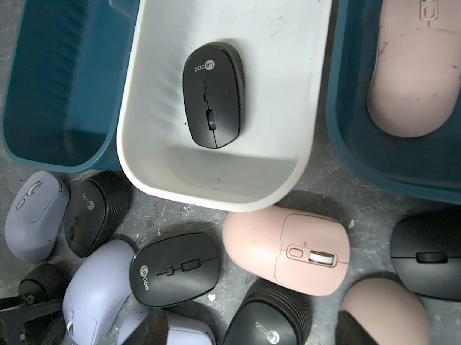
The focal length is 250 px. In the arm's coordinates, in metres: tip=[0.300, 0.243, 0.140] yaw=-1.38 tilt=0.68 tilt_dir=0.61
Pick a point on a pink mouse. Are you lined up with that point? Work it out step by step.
Pink mouse: at (418, 66)
Spot straight below the gripper: (295, 272)
Offset right in the image ~ 0.087 m
Offset up in the image ~ 0.133 m
Image right, in the arm's axes = (cos(yaw), sin(yaw)) = (cos(-1.38), sin(-1.38)) = (0.190, -0.982)
Image up, in the arm's axes = (-sin(yaw), cos(yaw)) = (0.982, 0.190)
Move = offset right * image right + offset up * image up = 0.087 * (0.190, -0.982) + 0.133 * (0.982, 0.190) = (0.147, -0.060) m
New position = tip + move = (0.300, 0.243) + (0.147, -0.060) = (0.447, 0.183) m
Distance to move = sqrt(0.147**2 + (-0.060)**2) = 0.159 m
Lined up (within 0.02 m)? 0.159 >= 0.02, so no
